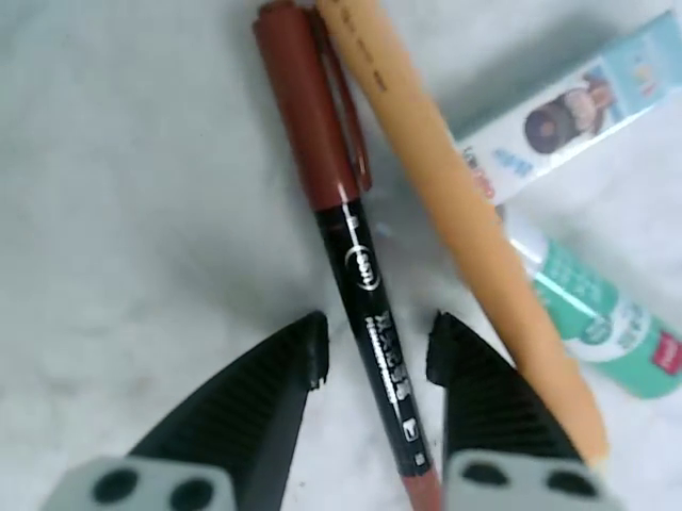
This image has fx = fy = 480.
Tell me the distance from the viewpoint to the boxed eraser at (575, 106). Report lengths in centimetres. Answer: Looks like 9.6 centimetres.
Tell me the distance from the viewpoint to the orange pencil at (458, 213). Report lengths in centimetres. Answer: Looks like 9.6 centimetres.
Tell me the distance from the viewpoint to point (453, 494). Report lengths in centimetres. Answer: Looks like 7.4 centimetres.
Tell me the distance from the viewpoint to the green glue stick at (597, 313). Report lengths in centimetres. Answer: Looks like 11.3 centimetres.
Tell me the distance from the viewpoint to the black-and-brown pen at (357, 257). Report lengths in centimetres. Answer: Looks like 11.9 centimetres.
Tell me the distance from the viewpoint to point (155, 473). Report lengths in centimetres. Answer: Looks like 7.5 centimetres.
